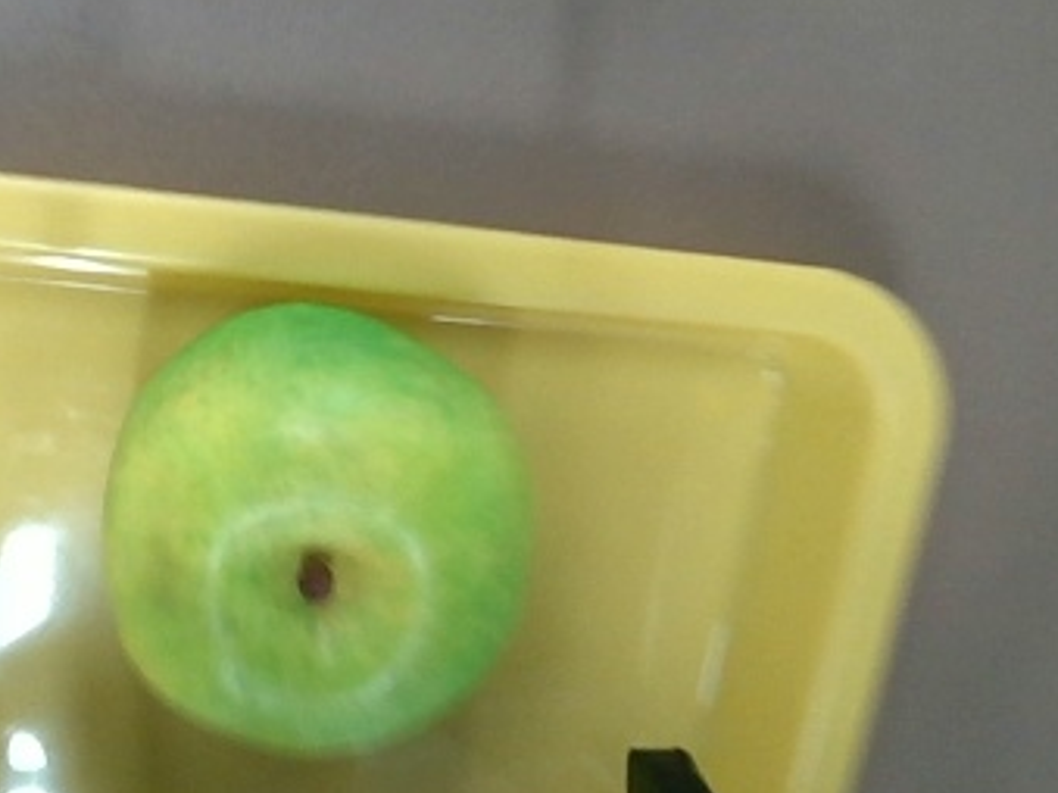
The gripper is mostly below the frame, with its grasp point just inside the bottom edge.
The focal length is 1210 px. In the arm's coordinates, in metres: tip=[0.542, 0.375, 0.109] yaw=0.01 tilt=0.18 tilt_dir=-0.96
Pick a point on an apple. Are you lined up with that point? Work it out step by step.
Apple: pixel (319, 569)
Where the gripper would land: (260, 619)
Error right in the image ≈ 0.010 m
Error up in the image ≈ 0.008 m
Image right, in the arm's axes = (cos(yaw), sin(yaw)) = (cos(0.01), sin(0.01)) = (1.000, 0.010)
Image up, in the arm's axes = (-sin(yaw), cos(yaw)) = (-0.010, 1.000)
Move = error right * image right + error up * image up = 0.010 * (1.000, 0.010) + 0.008 * (-0.010, 1.000) = (0.010, 0.008) m
New position = tip + move = (0.542, 0.375) + (0.010, 0.008) = (0.552, 0.383) m
Distance to move = sqrt(0.010^2 + 0.008^2) = 0.013 m
Lined up (within 0.02 m)? 0.013 < 0.02, so yes
